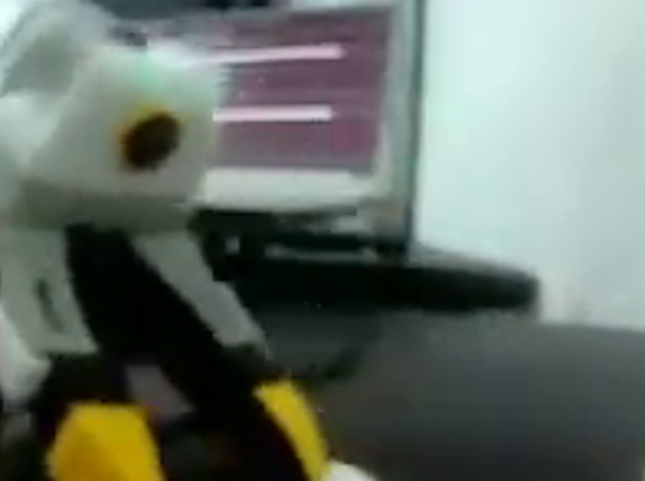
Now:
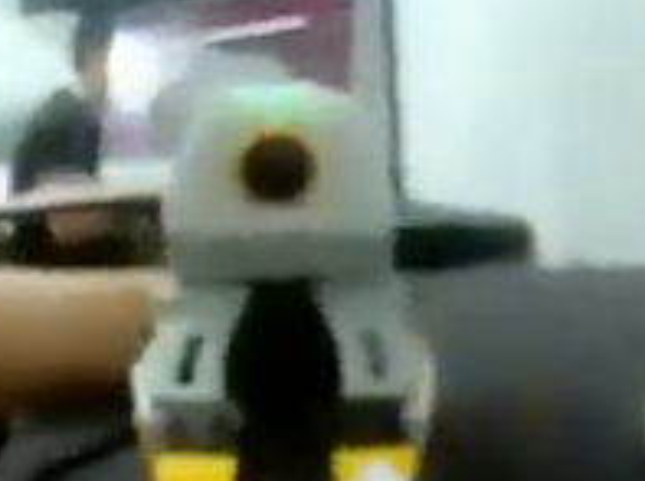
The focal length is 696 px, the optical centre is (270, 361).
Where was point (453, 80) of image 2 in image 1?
[476, 127]
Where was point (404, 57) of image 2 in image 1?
[429, 99]
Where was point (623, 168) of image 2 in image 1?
[635, 232]
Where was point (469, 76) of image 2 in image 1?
[492, 125]
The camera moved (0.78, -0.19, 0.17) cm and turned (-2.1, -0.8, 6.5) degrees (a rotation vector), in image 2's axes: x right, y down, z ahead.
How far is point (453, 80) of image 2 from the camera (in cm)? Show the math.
In image 1: (476, 127)
Lens distortion: too large to triangulate
Depth: about 159.3 cm
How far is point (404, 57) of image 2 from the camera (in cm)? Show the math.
In image 1: (429, 99)
Lens distortion: too large to triangulate
Depth: about 197.1 cm
